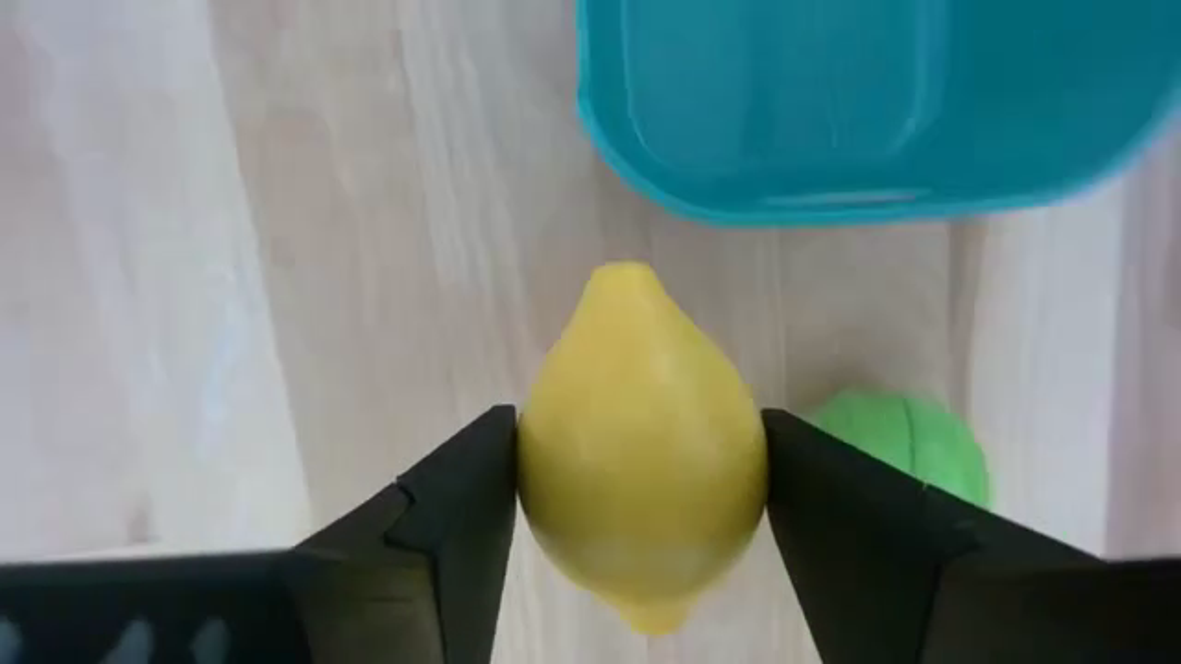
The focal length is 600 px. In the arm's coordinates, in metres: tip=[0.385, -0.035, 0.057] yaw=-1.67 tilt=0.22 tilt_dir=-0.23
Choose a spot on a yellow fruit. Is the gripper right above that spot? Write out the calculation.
Yellow fruit: at (641, 443)
Spot straight below the gripper: (650, 441)
Offset right in the image ≈ -0.003 m
Offset up in the image ≈ 0.005 m
Image right, in the arm's axes = (cos(yaw), sin(yaw)) = (cos(-1.67), sin(-1.67)) = (-0.099, -0.995)
Image up, in the arm's axes = (-sin(yaw), cos(yaw)) = (0.995, -0.099)
Move = offset right · image right + offset up · image up = -0.003 · (-0.099, -0.995) + 0.005 · (0.995, -0.099) = (0.005, 0.002) m
Goal = tip + move = (0.385, -0.035) + (0.005, 0.002) = (0.390, -0.033) m
Distance to move = √(0.005² + 0.002²) = 0.005 m
Lined up (within 0.02 m)? 0.005 < 0.02, so yes
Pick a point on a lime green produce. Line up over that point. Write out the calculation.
Lime green produce: at (899, 426)
Spot straight below the gripper: (650, 441)
Offset right in the image ≈ 0.063 m
Offset up in the image ≈ -0.006 m (measured in the arm's xy plane; from this camera angle, the point appears above the landing spot)
Image right, in the arm's axes = (cos(yaw), sin(yaw)) = (cos(-1.67), sin(-1.67)) = (-0.099, -0.995)
Image up, in the arm's axes = (-sin(yaw), cos(yaw)) = (0.995, -0.099)
Move = offset right · image right + offset up · image up = 0.063 · (-0.099, -0.995) + (-0.006) · (0.995, -0.099) = (-0.012, -0.062) m
Goal = tip + move = (0.385, -0.035) + (-0.012, -0.062) = (0.373, -0.097) m
Distance to move = √((-0.012)² + (-0.062)²) = 0.063 m
Lined up before moving (within 0.02 m)? 0.063 ≥ 0.02, so no
